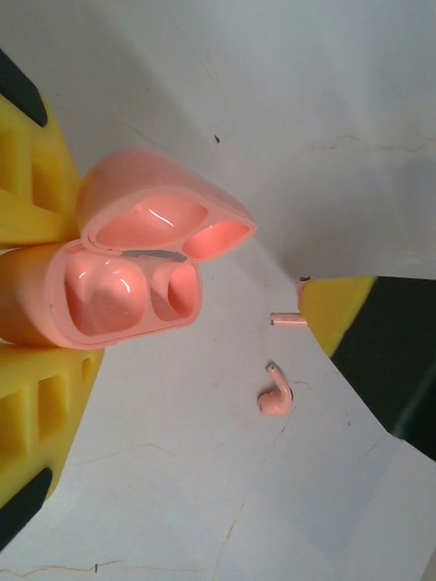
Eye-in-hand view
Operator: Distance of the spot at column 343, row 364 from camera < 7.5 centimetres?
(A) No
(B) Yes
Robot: (A)
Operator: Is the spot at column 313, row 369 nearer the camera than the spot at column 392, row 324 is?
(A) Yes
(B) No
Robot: (B)
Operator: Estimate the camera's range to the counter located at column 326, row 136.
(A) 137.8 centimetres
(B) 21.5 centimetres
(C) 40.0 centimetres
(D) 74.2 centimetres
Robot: (B)
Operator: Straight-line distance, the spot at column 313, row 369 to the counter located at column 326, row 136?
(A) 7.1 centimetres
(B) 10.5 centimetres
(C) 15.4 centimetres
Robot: (C)
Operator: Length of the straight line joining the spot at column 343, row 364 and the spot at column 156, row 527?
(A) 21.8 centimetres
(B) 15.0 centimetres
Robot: (B)
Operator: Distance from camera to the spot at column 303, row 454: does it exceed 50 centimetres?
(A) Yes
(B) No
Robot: (B)
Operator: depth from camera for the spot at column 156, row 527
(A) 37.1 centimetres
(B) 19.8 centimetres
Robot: (B)
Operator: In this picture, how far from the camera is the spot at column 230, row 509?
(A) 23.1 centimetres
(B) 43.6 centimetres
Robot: (A)
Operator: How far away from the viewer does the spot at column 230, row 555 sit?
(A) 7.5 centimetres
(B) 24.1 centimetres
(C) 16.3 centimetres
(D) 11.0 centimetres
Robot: (B)
